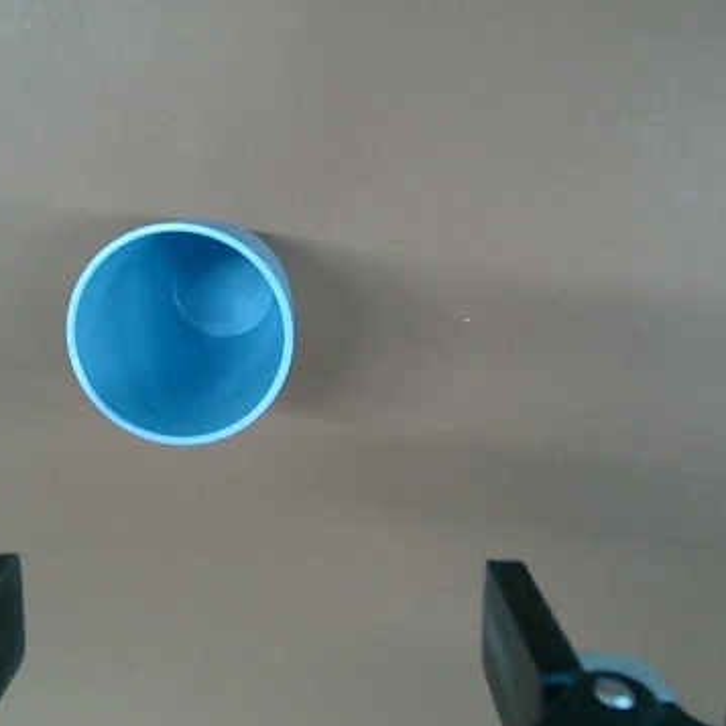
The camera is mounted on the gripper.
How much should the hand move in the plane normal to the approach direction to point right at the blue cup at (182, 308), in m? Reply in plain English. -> The sideways and vertical offset from the gripper's axis to the blue cup at (182, 308) is 0.049 m left and 0.027 m up.
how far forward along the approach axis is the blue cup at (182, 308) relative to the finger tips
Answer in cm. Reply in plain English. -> To be level with the blue cup at (182, 308), the gripper must still advance 21.9 cm.
